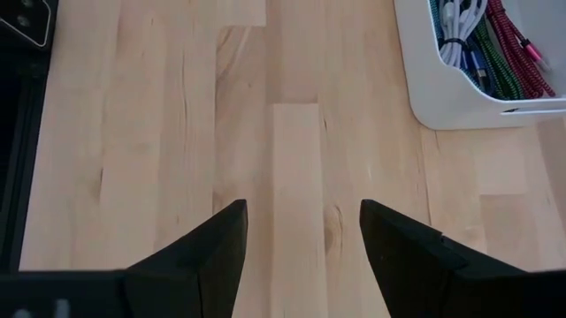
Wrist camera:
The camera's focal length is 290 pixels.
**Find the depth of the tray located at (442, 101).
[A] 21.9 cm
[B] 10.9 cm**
A

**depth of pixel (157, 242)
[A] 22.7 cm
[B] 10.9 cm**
A

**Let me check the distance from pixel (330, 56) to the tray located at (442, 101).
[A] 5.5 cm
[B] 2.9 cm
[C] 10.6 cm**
C

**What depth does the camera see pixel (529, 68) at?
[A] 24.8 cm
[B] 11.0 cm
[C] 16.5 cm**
A

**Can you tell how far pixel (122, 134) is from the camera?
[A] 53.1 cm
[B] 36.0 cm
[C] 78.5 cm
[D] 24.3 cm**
D

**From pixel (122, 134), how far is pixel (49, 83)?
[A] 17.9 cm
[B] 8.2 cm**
B

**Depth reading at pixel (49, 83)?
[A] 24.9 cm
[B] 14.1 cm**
A

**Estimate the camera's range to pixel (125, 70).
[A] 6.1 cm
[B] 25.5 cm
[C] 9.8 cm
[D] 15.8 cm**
B

